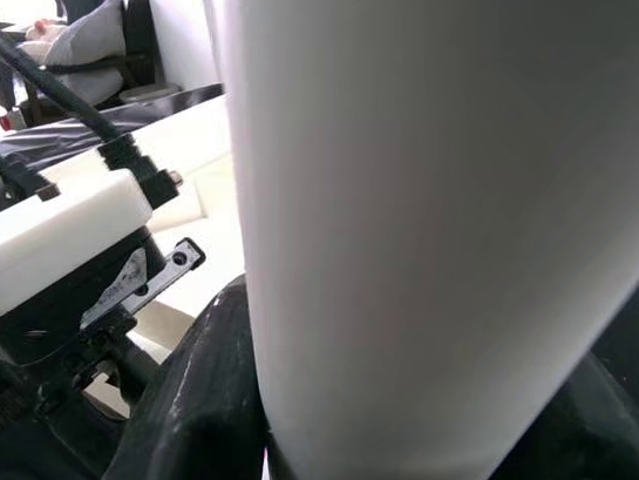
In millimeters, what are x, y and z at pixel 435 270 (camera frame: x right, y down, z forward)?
(13, 4, 54)

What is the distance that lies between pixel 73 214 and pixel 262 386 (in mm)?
74

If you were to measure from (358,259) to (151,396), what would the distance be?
3.2 cm

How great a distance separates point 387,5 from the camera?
43 millimetres

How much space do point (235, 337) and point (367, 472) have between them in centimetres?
2.4

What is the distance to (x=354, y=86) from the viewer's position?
0.156 feet

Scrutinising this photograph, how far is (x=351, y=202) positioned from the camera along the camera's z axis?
53 mm

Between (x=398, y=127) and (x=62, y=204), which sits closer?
(x=398, y=127)

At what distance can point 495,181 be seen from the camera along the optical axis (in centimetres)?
4.8

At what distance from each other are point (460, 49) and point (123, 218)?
0.099 meters

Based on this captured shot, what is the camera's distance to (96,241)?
0.381 ft

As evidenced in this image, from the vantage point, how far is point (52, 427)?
0.526 ft

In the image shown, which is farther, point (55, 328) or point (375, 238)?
point (55, 328)

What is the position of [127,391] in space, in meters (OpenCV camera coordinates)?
(-0.074, 0.058, 0.182)

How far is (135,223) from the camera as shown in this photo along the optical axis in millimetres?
123

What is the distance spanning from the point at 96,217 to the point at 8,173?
49mm

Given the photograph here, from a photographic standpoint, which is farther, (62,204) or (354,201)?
(62,204)

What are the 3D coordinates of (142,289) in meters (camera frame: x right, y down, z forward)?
(-0.052, 0.015, 0.140)

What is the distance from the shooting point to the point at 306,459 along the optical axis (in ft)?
0.198

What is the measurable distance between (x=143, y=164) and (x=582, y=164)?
4.75 inches

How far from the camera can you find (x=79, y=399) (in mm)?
163
